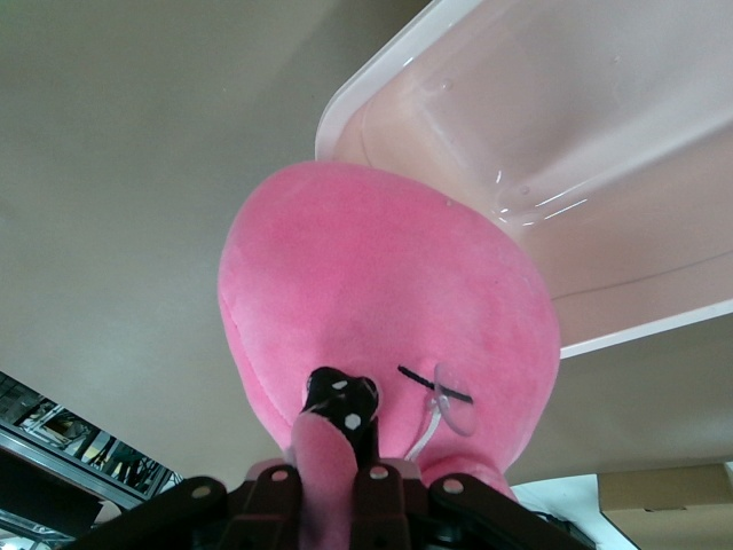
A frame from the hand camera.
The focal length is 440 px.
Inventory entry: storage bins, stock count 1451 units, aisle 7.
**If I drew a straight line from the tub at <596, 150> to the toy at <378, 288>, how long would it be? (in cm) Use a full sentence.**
From the tub at <596, 150> to the toy at <378, 288> it is 25.0 cm.

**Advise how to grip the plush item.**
Squeeze gently; it's soft and deformable.

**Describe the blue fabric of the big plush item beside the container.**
The plush item's fabric is pink, not blue.

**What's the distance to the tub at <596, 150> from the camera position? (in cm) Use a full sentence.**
The tub at <596, 150> sits 34.5 cm from the camera.

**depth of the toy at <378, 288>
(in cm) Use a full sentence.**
Seen from the camera, the toy at <378, 288> lies at a depth of 20.0 cm.

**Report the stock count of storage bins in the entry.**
1451 units

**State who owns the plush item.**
Can't tell from the photo.

